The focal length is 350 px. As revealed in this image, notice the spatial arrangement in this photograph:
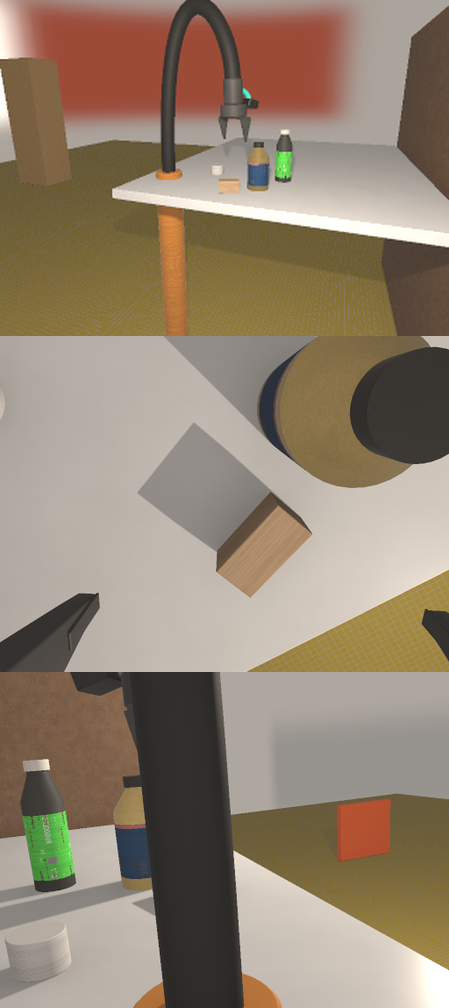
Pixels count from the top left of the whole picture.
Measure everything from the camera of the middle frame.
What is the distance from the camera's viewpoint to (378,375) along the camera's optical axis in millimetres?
91

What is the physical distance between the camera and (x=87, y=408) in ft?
0.738

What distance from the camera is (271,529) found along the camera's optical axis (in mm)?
211

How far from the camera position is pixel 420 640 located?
3.617 ft

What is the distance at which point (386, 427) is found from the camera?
9.3 centimetres

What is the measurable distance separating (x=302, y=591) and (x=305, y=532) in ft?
0.230

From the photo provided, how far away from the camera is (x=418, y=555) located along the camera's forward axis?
253 millimetres

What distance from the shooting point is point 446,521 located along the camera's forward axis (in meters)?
0.246

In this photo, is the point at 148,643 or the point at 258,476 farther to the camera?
the point at 148,643

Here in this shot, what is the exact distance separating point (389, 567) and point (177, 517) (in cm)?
16.0

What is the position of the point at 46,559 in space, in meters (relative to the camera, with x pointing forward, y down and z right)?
(0.254, 0.040, -0.131)

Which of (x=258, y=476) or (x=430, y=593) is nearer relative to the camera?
(x=258, y=476)

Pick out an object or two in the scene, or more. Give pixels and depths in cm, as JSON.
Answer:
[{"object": "bottle", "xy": [357, 407], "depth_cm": 9.9}, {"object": "block", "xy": [261, 545], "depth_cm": 21.4}]

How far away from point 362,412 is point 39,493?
222mm

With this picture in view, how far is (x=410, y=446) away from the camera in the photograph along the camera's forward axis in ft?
0.309

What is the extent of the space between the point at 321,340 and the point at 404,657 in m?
1.266

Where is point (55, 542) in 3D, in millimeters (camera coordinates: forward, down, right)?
(250, 28, -122)

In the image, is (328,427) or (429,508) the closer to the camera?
(328,427)
